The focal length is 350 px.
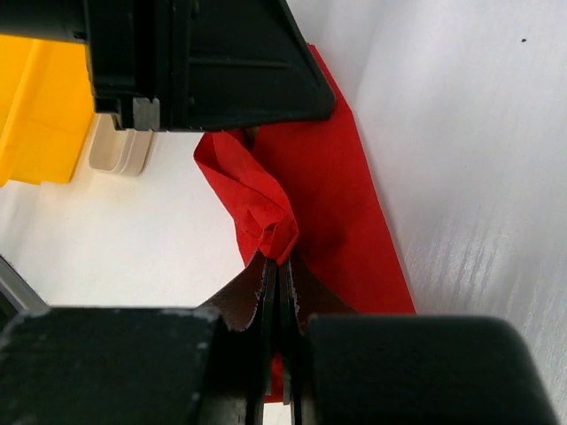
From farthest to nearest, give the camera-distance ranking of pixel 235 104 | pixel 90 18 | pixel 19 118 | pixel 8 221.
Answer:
pixel 8 221
pixel 19 118
pixel 235 104
pixel 90 18

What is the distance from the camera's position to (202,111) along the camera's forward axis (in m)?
0.129

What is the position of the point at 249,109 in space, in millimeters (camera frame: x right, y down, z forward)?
(-14, -41, 140)

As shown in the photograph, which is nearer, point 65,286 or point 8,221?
point 65,286

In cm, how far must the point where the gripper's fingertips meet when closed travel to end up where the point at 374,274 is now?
4.3

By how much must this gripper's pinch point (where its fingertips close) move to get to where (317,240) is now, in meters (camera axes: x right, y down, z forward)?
(0.019, -0.004, 0.019)

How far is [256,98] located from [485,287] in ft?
0.378

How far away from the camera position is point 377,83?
0.566ft

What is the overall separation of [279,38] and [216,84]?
0.031 meters

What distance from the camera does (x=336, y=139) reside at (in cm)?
17.3

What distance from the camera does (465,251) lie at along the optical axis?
0.449 feet

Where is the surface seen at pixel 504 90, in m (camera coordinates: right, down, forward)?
(0.090, -0.050, 0.140)

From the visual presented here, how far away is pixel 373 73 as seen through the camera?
0.175m

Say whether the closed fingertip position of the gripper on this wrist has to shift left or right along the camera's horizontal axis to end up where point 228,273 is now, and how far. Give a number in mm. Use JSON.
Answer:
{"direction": "left", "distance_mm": 30}

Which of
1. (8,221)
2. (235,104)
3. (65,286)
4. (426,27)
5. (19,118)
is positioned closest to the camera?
(235,104)

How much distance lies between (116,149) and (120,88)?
220mm

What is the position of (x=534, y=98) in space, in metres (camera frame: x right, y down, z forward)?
(0.097, -0.044, 0.134)

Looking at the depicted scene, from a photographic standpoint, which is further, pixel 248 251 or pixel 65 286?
pixel 65 286

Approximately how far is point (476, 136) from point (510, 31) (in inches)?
1.83

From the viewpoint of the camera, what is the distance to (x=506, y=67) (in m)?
0.141

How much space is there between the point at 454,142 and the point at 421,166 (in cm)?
1.7

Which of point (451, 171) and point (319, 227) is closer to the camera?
point (451, 171)

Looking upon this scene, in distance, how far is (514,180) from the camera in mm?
133

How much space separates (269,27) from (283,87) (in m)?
0.023

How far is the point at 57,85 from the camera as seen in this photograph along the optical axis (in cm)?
28.8

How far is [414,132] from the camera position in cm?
15.8

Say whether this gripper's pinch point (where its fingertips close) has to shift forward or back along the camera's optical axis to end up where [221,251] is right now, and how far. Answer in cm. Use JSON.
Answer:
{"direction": "forward", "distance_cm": 5.9}
